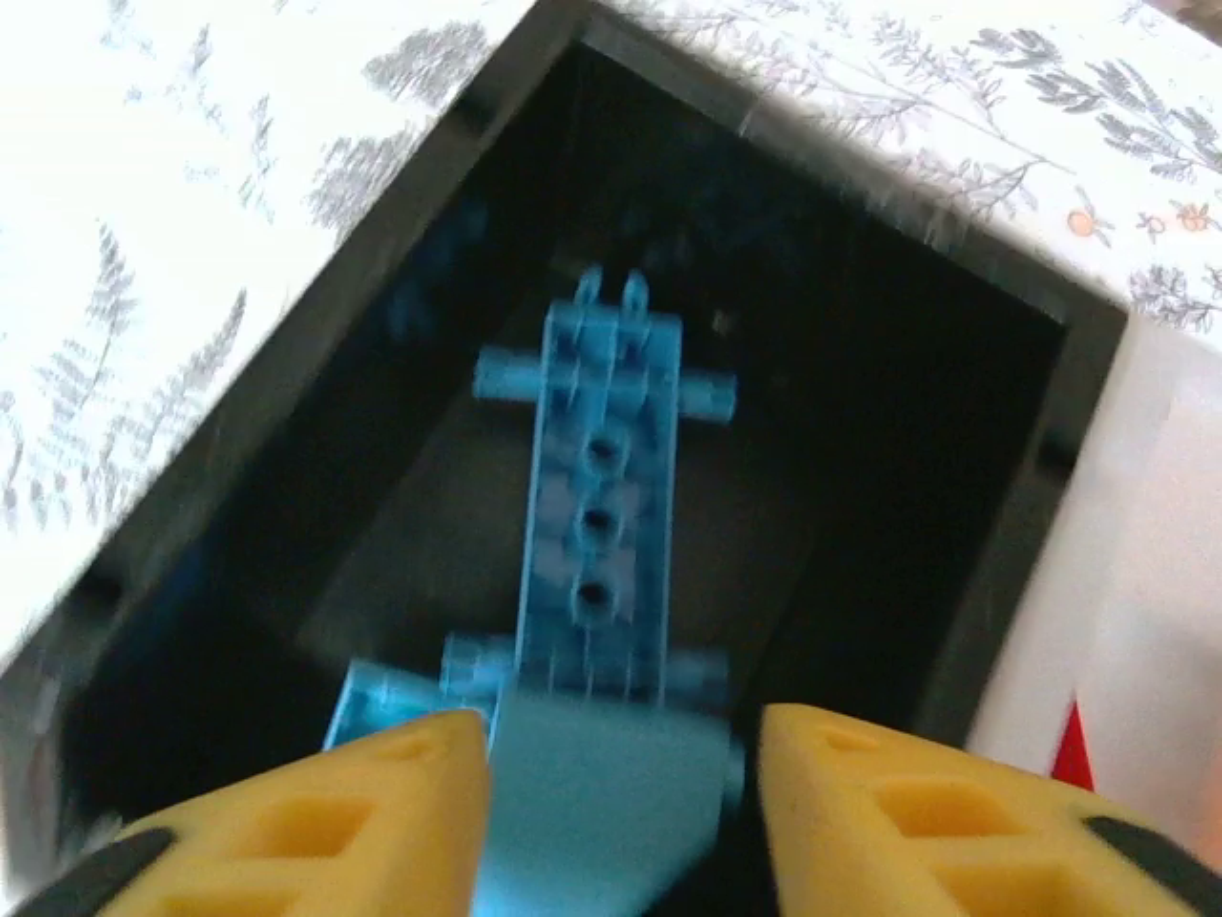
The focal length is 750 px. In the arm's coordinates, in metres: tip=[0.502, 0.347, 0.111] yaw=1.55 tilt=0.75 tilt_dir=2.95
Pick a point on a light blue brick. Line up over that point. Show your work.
Light blue brick: pixel (602, 803)
Where the gripper would land: (598, 730)
Gap right in the picture ≈ 0.000 m
Gap up in the picture ≈ -0.011 m
Picture right, in the arm's axes = (cos(yaw), sin(yaw)) = (cos(1.55), sin(1.55)) = (0.021, 1.000)
Picture up, in the arm's axes = (-sin(yaw), cos(yaw)) = (-1.000, 0.021)
Move = gap right × picture right + gap up × picture up = 0.000 × (0.021, 1.000) + (-0.011) × (-1.000, 0.021) = (0.011, 0.000) m
Target = tip + move = (0.502, 0.347) + (0.011, 0.000) = (0.513, 0.347) m
Length of the move = √(0.011² + 0.000²) = 0.011 m
Lined up before the move (within 0.02 m)? 0.011 < 0.02, so yes
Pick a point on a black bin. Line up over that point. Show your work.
Black bin: pixel (820, 170)
Where the gripper would land: (598, 730)
Gap right in the picture ≈ 0.037 m
Gap up in the picture ≈ 0.093 m
Picture right, in the arm's axes = (cos(yaw), sin(yaw)) = (cos(1.55), sin(1.55)) = (0.021, 1.000)
Picture up, in the arm's axes = (-sin(yaw), cos(yaw)) = (-1.000, 0.021)
Move = gap right × picture right + gap up × picture up = 0.037 × (0.021, 1.000) + 0.093 × (-1.000, 0.021) = (-0.092, 0.039) m
Target = tip + move = (0.502, 0.347) + (-0.092, 0.039) = (0.410, 0.386) m
Length of the move = √((-0.092)² + 0.039²) = 0.100 m
Lined up before the move (within 0.02 m)? 0.100 ≥ 0.02, so no
